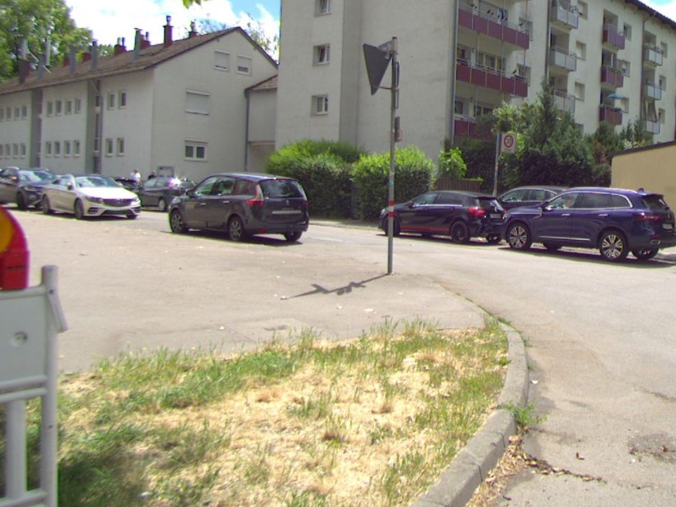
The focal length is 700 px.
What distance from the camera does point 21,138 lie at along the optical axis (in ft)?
185

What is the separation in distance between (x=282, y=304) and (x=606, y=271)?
717 cm

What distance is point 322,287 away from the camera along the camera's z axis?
968cm

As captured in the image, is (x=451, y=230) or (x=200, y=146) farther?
(x=200, y=146)

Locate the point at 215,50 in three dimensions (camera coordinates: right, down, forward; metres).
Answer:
(-7.45, -12.15, 44.21)

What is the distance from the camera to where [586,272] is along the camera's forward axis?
12.5 meters

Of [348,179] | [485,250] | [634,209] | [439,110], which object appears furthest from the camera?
[439,110]

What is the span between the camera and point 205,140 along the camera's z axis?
4421 centimetres

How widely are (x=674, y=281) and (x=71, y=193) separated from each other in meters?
19.4

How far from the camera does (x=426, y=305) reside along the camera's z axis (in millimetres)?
8617

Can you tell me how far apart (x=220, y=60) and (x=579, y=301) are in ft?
127

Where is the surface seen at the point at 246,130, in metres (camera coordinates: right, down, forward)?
(-5.73, -7.65, 45.94)

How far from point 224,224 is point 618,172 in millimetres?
15217

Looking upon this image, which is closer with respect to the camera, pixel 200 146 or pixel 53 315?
pixel 53 315

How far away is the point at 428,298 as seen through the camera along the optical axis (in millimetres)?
9351

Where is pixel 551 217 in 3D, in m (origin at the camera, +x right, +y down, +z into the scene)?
(5.30, -0.83, 16.83)

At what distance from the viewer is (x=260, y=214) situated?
16709mm

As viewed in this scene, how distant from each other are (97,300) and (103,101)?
4077 cm

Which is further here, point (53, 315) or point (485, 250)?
point (485, 250)

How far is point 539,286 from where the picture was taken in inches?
424

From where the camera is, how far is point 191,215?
60.4ft

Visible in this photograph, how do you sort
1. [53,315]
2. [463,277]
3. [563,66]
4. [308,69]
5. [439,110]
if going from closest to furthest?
[53,315]
[463,277]
[439,110]
[308,69]
[563,66]

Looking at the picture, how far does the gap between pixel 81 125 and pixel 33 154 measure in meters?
9.00
